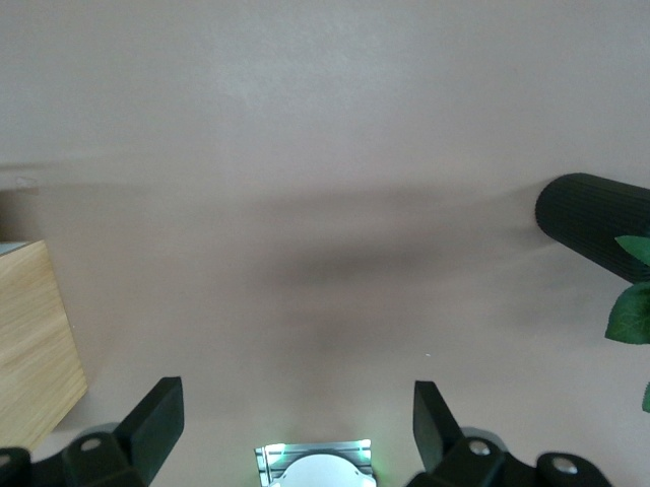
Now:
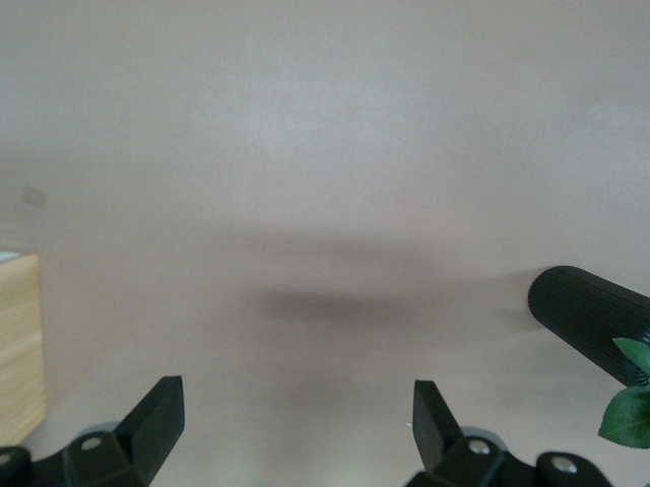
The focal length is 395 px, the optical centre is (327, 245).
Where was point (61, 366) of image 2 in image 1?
[90, 342]
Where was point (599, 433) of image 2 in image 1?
[606, 335]
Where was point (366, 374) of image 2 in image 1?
[378, 312]
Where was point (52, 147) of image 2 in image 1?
[31, 132]
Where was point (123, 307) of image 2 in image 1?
[134, 279]
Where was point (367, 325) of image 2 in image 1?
[372, 263]
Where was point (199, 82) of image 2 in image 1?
[159, 38]
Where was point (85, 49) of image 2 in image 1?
[37, 21]
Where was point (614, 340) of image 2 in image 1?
[617, 239]
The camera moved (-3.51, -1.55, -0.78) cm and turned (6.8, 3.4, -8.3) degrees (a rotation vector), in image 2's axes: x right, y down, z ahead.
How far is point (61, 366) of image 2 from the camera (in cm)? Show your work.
Same point in image 1: (90, 342)
Lens distortion: small
With the camera's turn undone = (90, 342) rotated by (-6.8, -3.4, 8.3) degrees = (32, 358)
Disparity in x = 32 - 61 = -29 px
Pixels from centre = 32 - 327 = -295 px
Depth = (focal length * move right - pixels from centre * move ahead) / disparity = (395 * (-3.51) - (-295) * (-0.78)) / (-29) = (-1386.45 - 230.1) / (-29) = -1616.55 / (-29) = 55.7 cm
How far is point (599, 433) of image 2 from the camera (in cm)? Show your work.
Same point in image 1: (606, 335)
Lens distortion: small
With the camera's turn undone = (606, 335) rotated by (-6.8, -3.4, 8.3) degrees = (564, 420)
Disparity in x = 564 - 599 = -35 px
Pixels from centre = 564 - 327 = 237 px
Depth = (focal length * move right - pixels from centre * move ahead) / disparity = (395 * (-3.51) - 237 * (-0.78)) / (-35) = (-1386.45 - (-184.86)) / (-35) = -1201.59 / (-35) = 34.3 cm
